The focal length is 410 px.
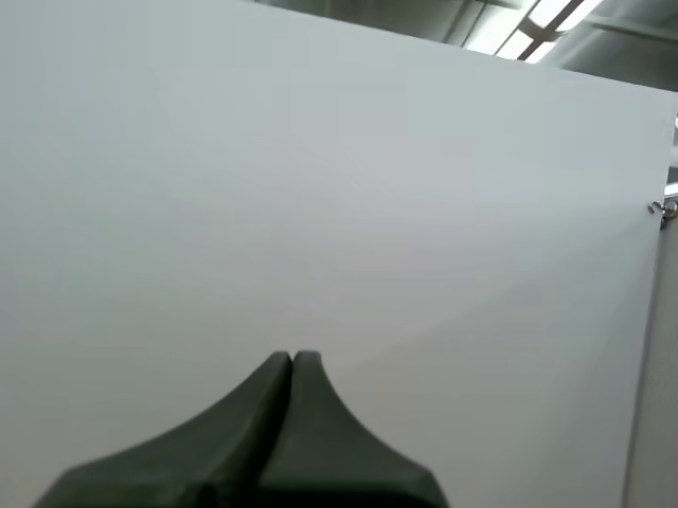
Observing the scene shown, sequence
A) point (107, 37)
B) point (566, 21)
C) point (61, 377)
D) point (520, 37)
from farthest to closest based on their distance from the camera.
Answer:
1. point (520, 37)
2. point (566, 21)
3. point (107, 37)
4. point (61, 377)

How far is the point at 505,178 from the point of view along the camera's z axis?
0.524 metres

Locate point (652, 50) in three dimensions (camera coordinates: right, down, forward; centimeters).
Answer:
(152.7, -102.6, 200.4)

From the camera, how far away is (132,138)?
50.6cm

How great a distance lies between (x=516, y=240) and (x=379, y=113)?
0.781ft

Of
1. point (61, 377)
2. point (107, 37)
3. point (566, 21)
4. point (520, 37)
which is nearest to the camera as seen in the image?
point (61, 377)

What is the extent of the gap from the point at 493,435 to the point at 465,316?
0.496 feet

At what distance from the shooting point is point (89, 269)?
49.2 cm

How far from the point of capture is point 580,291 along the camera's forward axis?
521 mm

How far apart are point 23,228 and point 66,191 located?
6.7 centimetres

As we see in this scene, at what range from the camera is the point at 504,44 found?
2163 millimetres

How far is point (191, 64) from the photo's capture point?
52.2 centimetres

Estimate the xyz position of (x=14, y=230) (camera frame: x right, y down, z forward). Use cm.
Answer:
(-39.6, -3.4, 49.1)

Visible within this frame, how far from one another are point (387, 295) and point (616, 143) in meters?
0.365

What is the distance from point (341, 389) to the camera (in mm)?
500

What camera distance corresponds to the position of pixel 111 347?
48.9cm

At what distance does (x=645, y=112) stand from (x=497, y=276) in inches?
11.91

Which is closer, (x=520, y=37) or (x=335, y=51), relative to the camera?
(x=335, y=51)

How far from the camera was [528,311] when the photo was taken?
1.693 ft

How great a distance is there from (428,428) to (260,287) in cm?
26.9

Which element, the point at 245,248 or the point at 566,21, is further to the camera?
the point at 566,21

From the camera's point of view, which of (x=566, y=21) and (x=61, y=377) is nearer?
(x=61, y=377)

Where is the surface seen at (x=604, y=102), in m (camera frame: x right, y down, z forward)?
(0.348, -0.207, 0.538)
